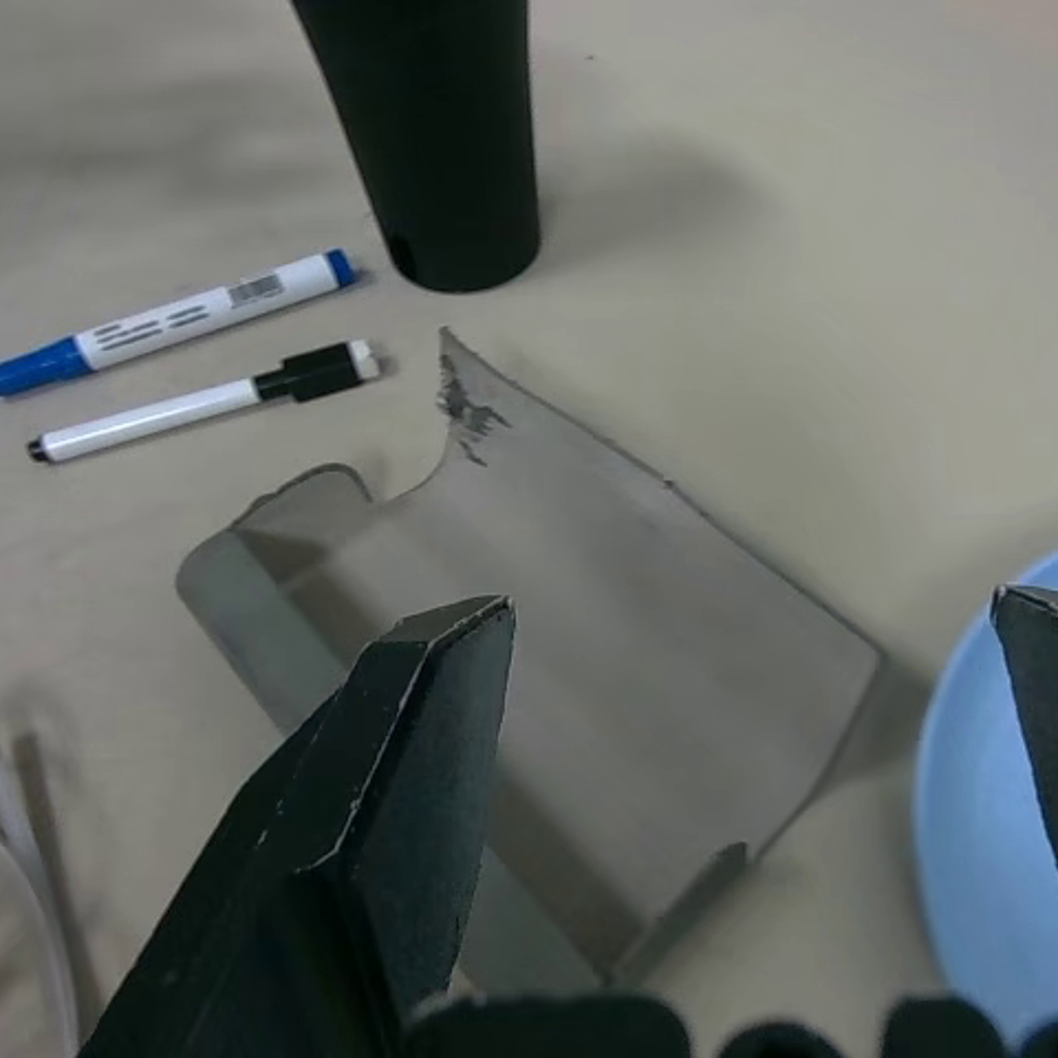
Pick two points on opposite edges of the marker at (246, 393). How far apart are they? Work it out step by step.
Actual size: about 11.3 cm
Opposite edges: (31, 455), (374, 357)
Apparent size = sqrt((374 - 31)^2 + (455 - 357)^2) = 357 px
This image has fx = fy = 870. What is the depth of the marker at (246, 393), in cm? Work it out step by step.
Distance = focal length * actual size / apparent size = 870 * 11.3 / 357 = 27.5 cm
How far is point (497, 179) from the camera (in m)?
0.284
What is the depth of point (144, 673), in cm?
24.8
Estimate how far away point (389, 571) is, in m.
0.255
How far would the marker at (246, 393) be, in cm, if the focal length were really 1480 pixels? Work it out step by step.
Distance = focal length * actual size / apparent size = 1480 * 11.3 / 357 = 46.8 cm
